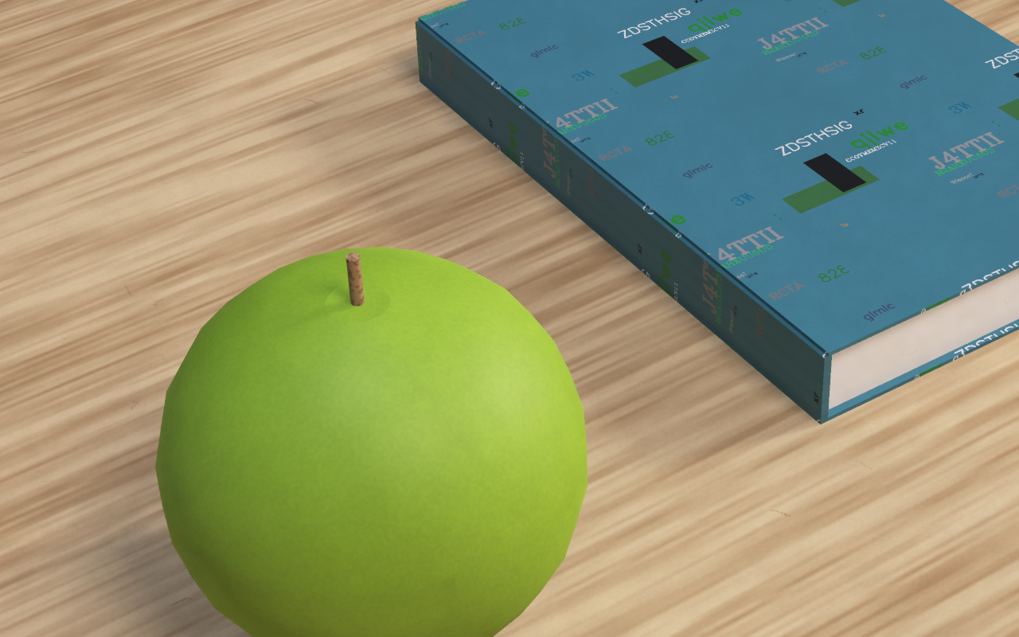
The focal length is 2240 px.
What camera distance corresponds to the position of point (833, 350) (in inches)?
18.65

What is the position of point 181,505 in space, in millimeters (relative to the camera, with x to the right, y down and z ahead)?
(-59, 34, 404)

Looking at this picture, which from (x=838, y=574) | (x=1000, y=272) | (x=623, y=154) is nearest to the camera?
(x=838, y=574)

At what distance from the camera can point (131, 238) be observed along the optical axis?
1.800 ft

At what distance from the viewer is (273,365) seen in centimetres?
39.5

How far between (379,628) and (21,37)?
288 millimetres

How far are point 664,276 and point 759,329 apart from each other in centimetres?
3.7

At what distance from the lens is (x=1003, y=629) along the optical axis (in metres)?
0.436

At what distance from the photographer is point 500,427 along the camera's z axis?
0.394 meters

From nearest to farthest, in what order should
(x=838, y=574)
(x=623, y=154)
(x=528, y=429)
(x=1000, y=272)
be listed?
(x=528, y=429) → (x=838, y=574) → (x=1000, y=272) → (x=623, y=154)

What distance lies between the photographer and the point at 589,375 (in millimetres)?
501

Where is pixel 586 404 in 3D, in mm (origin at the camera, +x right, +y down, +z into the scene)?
(17, 19, 493)

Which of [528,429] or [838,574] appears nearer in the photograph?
[528,429]

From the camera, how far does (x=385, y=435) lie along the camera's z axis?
0.386 m

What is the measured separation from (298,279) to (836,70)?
19.9cm

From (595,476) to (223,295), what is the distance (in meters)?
0.109

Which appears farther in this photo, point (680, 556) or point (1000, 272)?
point (1000, 272)

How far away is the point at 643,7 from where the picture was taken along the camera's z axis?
0.588 metres

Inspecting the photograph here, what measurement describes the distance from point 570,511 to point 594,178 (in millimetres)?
140

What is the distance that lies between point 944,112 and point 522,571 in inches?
7.79

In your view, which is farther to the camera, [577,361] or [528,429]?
[577,361]

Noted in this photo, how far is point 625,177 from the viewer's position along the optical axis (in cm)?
52.7

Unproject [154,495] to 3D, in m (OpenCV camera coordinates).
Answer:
(-0.075, 0.038, 0.475)
